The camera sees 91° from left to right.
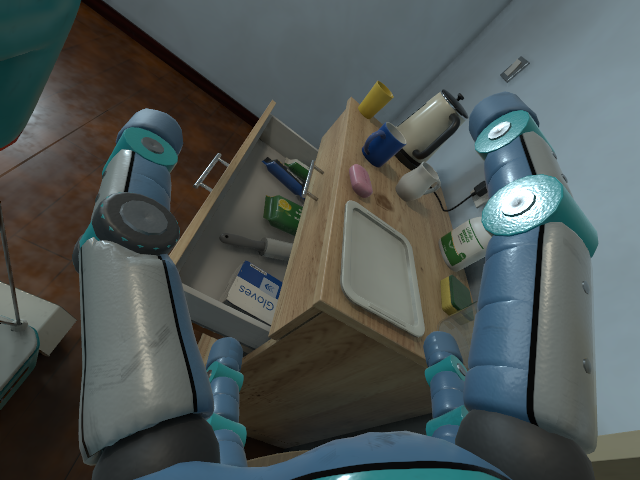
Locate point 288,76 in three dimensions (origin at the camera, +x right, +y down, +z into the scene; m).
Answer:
(-0.186, -0.965, 1.850)

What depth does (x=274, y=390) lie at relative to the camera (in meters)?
0.745

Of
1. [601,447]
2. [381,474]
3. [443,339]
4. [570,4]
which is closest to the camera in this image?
[381,474]

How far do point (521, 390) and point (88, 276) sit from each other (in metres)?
0.068

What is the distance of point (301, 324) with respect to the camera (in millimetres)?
538

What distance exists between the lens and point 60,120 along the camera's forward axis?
1.250 meters

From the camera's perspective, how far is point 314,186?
0.883 metres

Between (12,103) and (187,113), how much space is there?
1565 mm

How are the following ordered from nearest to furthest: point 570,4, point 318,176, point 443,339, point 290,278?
point 443,339 < point 290,278 < point 318,176 < point 570,4

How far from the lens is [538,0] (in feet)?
4.269

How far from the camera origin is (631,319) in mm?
521

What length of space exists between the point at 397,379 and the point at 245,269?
0.400 meters

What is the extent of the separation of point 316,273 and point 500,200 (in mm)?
492

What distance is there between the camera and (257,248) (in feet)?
2.731

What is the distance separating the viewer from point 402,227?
763mm

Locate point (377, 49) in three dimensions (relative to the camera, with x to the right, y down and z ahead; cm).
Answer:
(31.2, -103.3, 170.1)

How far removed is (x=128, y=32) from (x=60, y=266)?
1.525 m

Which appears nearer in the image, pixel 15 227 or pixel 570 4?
pixel 15 227

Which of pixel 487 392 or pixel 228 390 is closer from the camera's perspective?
pixel 487 392

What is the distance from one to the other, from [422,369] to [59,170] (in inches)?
53.55

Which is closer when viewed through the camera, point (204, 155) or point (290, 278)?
point (290, 278)

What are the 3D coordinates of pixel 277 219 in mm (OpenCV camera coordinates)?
(-125, -60, 919)

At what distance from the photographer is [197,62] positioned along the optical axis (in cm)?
186.0
